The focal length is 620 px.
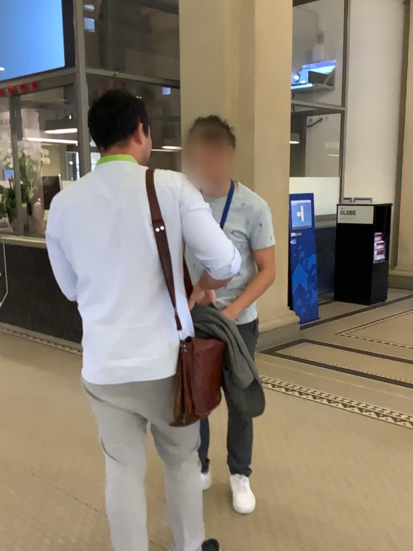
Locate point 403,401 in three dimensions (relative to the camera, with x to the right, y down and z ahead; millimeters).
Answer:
(1363, 870, 4236)

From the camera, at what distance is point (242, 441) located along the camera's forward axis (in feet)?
8.30

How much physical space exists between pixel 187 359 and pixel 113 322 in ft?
0.88

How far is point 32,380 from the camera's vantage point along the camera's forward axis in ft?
15.7

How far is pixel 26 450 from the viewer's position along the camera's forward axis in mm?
3540

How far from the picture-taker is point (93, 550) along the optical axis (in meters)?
2.54

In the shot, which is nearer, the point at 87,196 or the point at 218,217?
the point at 87,196

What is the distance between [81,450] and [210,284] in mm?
1786

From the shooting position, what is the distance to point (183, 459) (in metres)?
2.24

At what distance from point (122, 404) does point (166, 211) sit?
67cm

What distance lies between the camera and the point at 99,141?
2.04 metres

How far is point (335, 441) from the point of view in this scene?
3.61m

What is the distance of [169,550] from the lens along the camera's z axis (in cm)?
233

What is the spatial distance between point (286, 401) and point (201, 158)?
90.8 inches

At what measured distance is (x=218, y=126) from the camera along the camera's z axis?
258 centimetres

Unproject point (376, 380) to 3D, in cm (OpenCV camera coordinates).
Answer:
(130, 80, 466)

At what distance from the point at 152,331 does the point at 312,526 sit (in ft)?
4.42

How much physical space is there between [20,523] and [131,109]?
191 centimetres

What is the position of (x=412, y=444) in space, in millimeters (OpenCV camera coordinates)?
(1199, 988, 3557)
